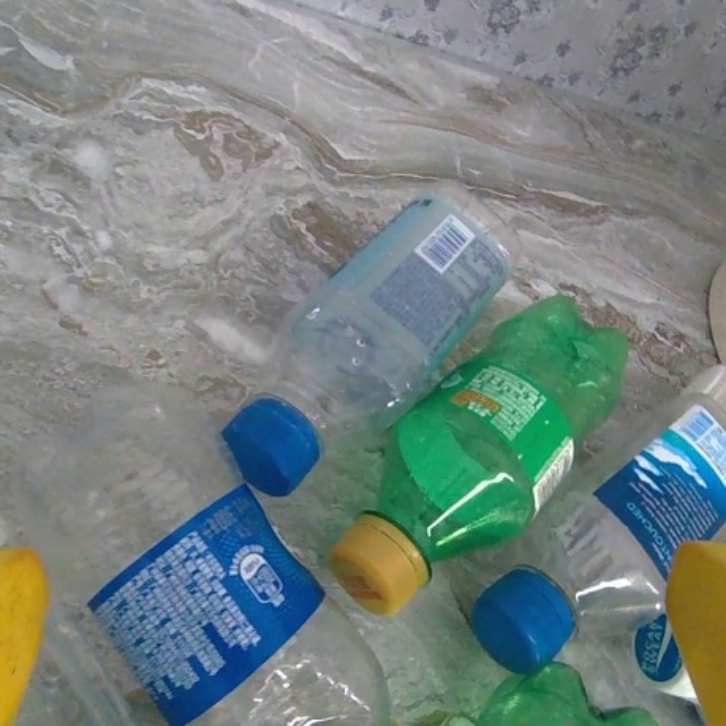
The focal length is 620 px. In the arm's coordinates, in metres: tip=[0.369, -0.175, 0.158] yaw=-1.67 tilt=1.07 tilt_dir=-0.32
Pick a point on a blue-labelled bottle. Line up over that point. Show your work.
Blue-labelled bottle: at (211, 608)
Where the gripper would land: (230, 650)
Offset right in the image: about -0.007 m
Offset up in the image: about 0.009 m
Image right, in the arm's axes = (cos(yaw), sin(yaw)) = (cos(-1.67), sin(-1.67)) = (-0.099, -0.995)
Image up, in the arm's axes = (-sin(yaw), cos(yaw)) = (0.995, -0.099)
Move = offset right * image right + offset up * image up = -0.007 * (-0.099, -0.995) + 0.009 * (0.995, -0.099) = (0.010, 0.006) m
New position = tip + move = (0.369, -0.175) + (0.010, 0.006) = (0.379, -0.169) m
Distance to move = sqrt(0.010^2 + 0.006^2) = 0.012 m
Lined up before the move (within 0.02 m)? 0.012 < 0.02, so yes
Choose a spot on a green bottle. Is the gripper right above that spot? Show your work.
Green bottle: at (503, 434)
Where the gripper would land: (230, 650)
Offset right in the image: about 0.086 m
Offset up in the image: about 0.072 m
Image right, in the arm's axes = (cos(yaw), sin(yaw)) = (cos(-1.67), sin(-1.67)) = (-0.099, -0.995)
Image up, in the arm's axes = (-sin(yaw), cos(yaw)) = (0.995, -0.099)
Move = offset right * image right + offset up * image up = 0.086 * (-0.099, -0.995) + 0.072 * (0.995, -0.099) = (0.063, -0.093) m
New position = tip + move = (0.369, -0.175) + (0.063, -0.093) = (0.432, -0.268) m
Distance to move = sqrt(0.063^2 + (-0.093)^2) = 0.112 m
Lined up (within 0.02 m)? 0.112 >= 0.02, so no
